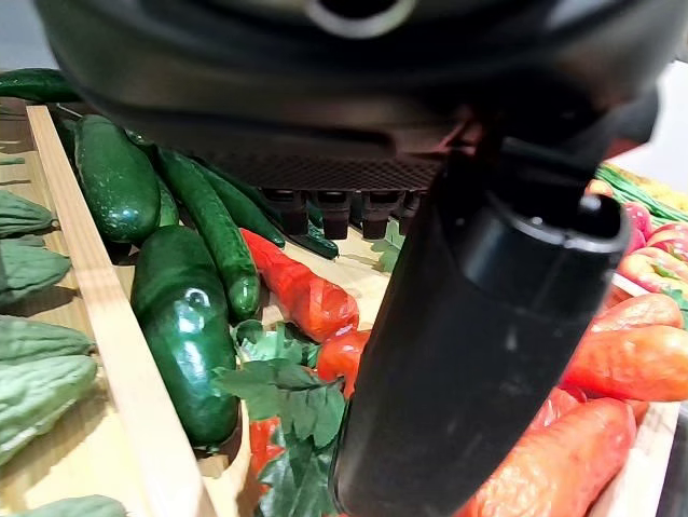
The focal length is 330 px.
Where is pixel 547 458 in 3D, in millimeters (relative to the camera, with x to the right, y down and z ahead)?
(86, 85, 131)

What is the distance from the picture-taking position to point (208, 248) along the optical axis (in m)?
0.262

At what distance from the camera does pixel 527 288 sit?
4.6 cm

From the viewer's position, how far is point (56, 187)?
0.783 feet

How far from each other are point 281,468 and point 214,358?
75 mm

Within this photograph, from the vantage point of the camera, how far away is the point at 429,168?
68 millimetres

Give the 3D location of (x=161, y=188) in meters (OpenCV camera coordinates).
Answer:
(-0.153, -0.058, 0.288)

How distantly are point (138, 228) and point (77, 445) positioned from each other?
0.149 m

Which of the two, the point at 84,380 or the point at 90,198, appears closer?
the point at 84,380

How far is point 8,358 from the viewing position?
0.441 ft

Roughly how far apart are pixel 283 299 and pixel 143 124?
0.623 ft

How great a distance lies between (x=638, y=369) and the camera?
0.163m

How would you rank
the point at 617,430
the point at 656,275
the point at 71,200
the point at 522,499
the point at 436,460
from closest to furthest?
the point at 436,460, the point at 522,499, the point at 617,430, the point at 71,200, the point at 656,275

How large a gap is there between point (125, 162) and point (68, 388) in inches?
7.88

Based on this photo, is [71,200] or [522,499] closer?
[522,499]

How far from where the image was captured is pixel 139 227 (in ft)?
0.808

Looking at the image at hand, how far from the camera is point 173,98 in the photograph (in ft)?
0.171
